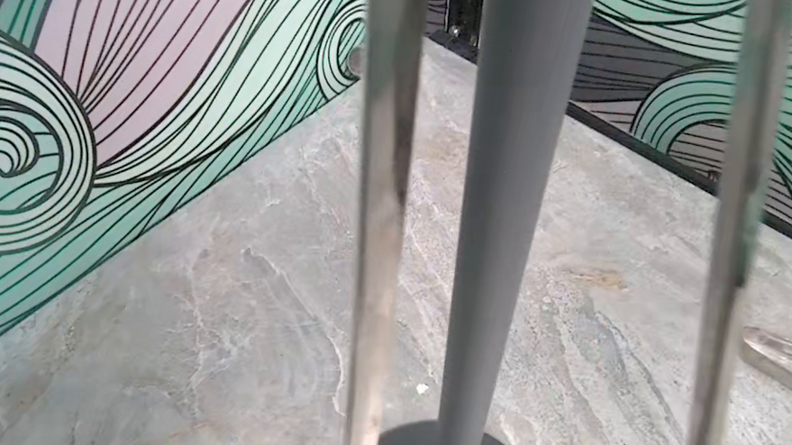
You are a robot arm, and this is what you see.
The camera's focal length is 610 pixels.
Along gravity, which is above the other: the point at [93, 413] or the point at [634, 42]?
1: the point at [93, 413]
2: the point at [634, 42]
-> 2
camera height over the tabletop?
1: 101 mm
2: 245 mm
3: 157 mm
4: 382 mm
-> 4
